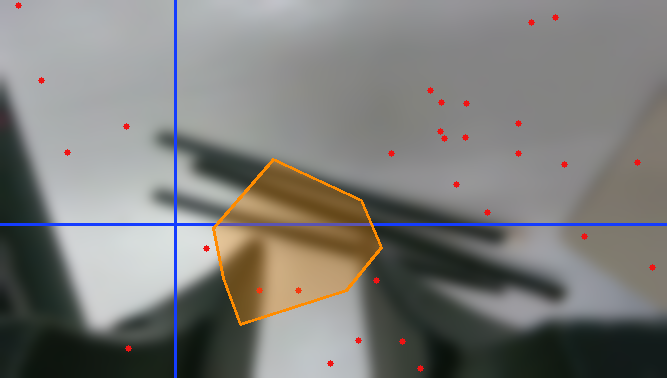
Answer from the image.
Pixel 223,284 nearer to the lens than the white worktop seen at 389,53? yes
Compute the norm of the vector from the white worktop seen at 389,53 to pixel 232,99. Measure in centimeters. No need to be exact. 7 cm
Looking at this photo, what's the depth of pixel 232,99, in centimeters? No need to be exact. 17 cm
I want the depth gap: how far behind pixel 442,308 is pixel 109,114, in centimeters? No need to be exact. 8 cm
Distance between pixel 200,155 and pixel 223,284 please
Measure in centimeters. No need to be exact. 9 cm
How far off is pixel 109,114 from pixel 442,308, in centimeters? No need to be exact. 15 cm
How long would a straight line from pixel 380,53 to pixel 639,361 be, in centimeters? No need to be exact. 15 cm
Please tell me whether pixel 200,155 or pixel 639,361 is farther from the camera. pixel 200,155
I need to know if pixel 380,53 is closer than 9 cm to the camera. no
